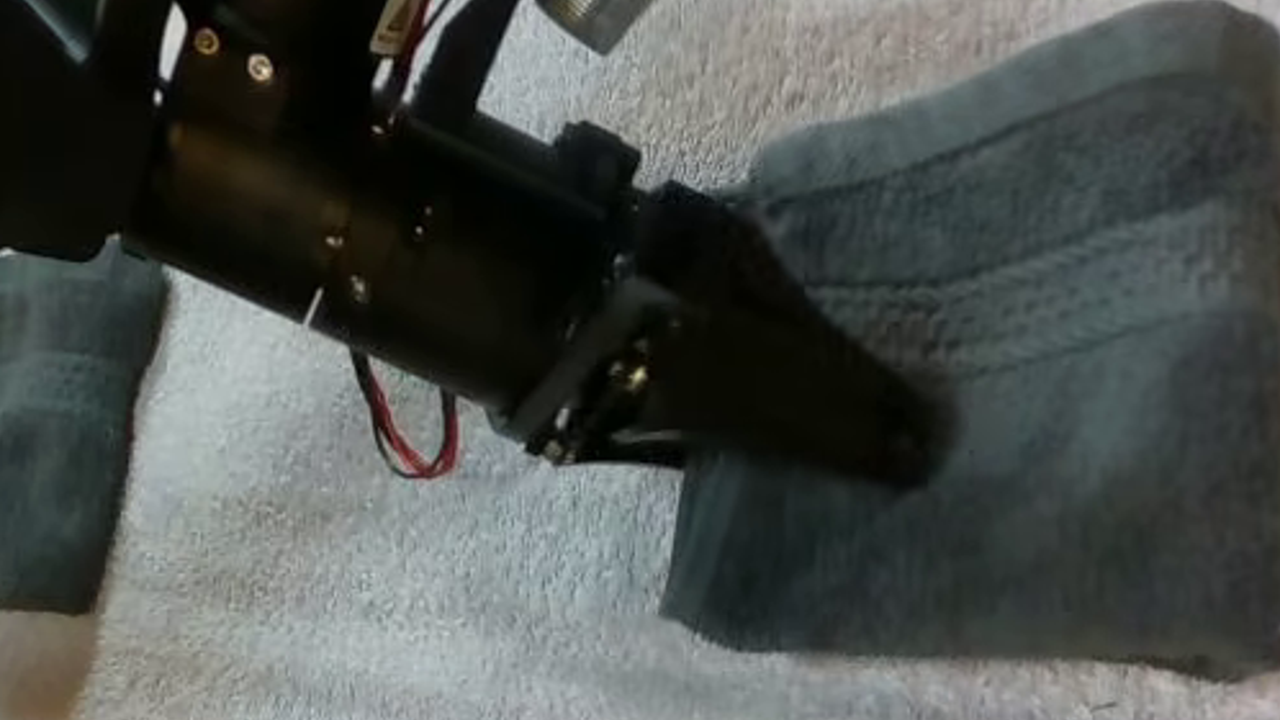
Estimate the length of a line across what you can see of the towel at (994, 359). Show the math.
Actual size ≈ 15.7 cm
Edge pixels: (977, 655), (1012, 59)
Apparent size = sqrt((1012 - 977)^2 + (655 - 59)^2) = 597 px
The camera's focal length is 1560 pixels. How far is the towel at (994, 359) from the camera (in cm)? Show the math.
Distance = focal length * actual size / apparent size = 1560 * 15.7 / 597 = 41.0 cm
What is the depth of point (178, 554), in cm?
57.2
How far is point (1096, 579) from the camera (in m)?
0.36
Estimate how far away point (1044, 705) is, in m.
0.37
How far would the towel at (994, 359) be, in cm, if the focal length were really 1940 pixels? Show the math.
Distance = focal length * actual size / apparent size = 1940 * 15.7 / 597 = 51.0 cm
